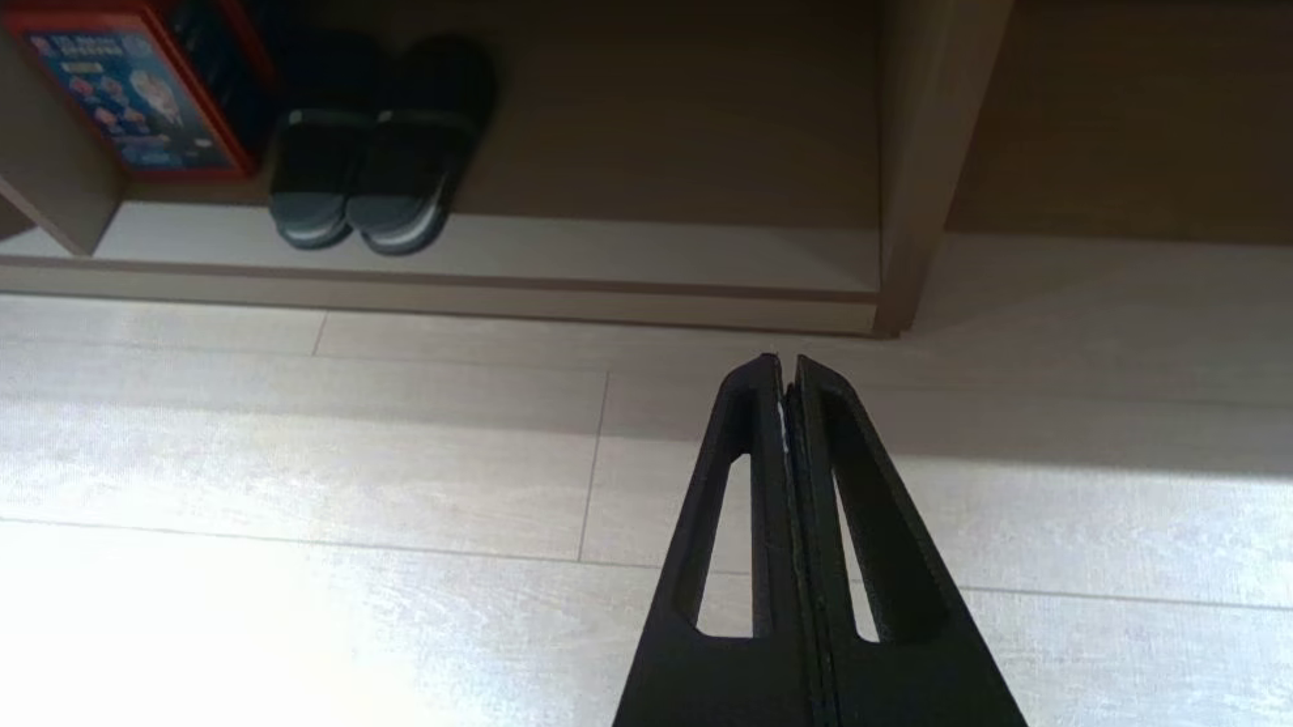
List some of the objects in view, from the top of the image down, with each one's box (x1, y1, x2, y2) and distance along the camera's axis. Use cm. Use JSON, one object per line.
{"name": "black slide sandal", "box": [269, 31, 387, 250], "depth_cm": 87.6}
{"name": "black slide sandal", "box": [346, 35, 498, 256], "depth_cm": 87.1}

